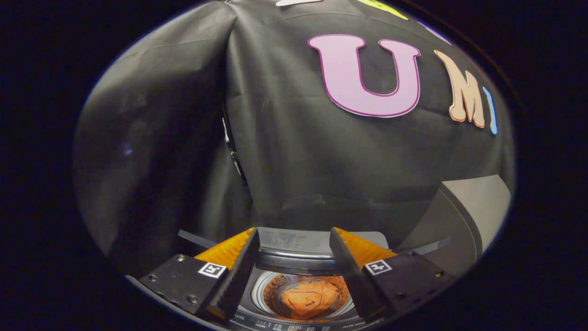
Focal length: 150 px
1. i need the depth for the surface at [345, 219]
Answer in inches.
14.6 inches.
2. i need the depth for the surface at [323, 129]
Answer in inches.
11.5 inches.
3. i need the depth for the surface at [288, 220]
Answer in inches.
15.8 inches.
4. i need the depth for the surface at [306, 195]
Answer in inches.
14.4 inches.
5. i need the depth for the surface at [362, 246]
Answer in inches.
3.7 inches.
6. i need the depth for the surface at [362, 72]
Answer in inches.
8.5 inches.
